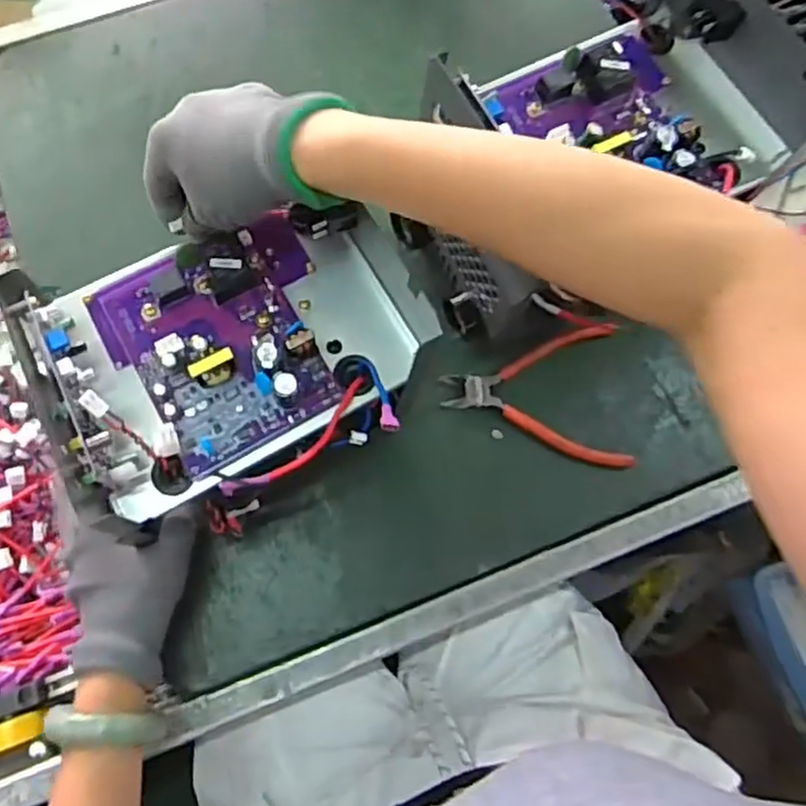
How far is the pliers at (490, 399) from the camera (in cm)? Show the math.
Edge pixels: (441, 380), (634, 464)
Real size across the line of sight ~ 16.3 cm
Size in pixels = sqrt((634 - 441)**2 + (464 - 380)**2) = 210 px
Focal length ~ 720 px
Distance = focal length * real size / size in pixels = 720 * 16.3 / 210 = 55.9 cm
